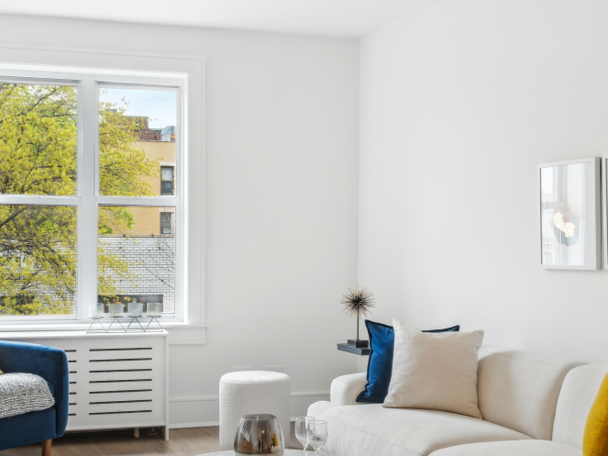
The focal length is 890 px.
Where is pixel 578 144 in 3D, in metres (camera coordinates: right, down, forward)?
(1.26, -0.38, 4.10)

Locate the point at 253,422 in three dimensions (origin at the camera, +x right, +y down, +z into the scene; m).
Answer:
(-0.18, 0.69, 3.12)

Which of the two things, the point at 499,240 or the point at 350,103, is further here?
the point at 350,103

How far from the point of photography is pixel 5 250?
5.70 meters

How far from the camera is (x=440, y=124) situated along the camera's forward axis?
5251 mm

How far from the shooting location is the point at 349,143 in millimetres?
6297

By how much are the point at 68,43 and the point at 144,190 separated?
3.37 feet

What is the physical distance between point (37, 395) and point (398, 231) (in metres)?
2.45

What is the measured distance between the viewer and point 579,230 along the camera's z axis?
4.01 m

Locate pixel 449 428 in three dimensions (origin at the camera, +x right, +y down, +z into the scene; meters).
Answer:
(0.63, 0.87, 3.76)

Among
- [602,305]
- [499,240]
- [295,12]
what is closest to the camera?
[602,305]

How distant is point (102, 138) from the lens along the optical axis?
598 centimetres

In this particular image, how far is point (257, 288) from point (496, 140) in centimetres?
207

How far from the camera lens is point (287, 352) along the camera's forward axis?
6.06m

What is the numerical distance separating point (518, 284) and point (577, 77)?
105 centimetres

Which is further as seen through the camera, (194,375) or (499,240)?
(194,375)

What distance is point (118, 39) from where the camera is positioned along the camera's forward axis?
585cm

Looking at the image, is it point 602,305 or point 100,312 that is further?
point 100,312

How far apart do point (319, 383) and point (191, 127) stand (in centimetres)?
195

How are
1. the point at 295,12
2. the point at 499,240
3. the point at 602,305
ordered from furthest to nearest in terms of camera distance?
the point at 295,12
the point at 499,240
the point at 602,305

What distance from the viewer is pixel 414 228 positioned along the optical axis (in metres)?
5.53

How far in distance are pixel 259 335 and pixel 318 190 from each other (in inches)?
42.7

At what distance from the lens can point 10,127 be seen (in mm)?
5775
